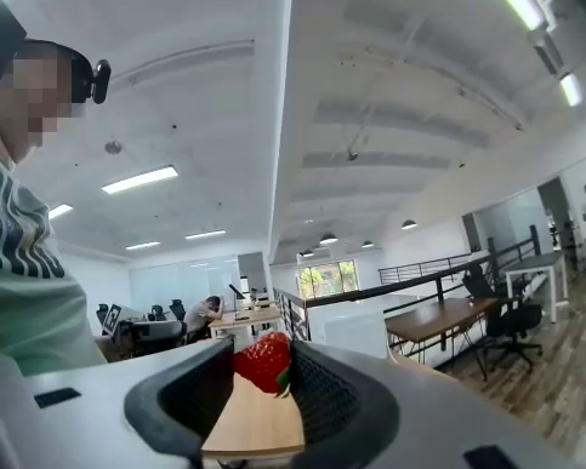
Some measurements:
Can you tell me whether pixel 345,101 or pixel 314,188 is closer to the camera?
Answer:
Between pixel 345,101 and pixel 314,188, the one more in the foreground is pixel 345,101.
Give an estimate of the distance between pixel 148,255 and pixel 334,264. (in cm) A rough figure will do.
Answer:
The segment joining pixel 148,255 and pixel 334,264 has a length of 687cm.
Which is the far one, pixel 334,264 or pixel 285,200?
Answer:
Between pixel 334,264 and pixel 285,200, the object deeper in the scene is pixel 334,264.
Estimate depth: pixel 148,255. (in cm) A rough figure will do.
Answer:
Along the camera's viewing axis, pixel 148,255 is 505cm out.
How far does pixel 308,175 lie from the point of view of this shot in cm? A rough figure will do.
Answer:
The estimated depth of pixel 308,175 from the camera is 453cm.
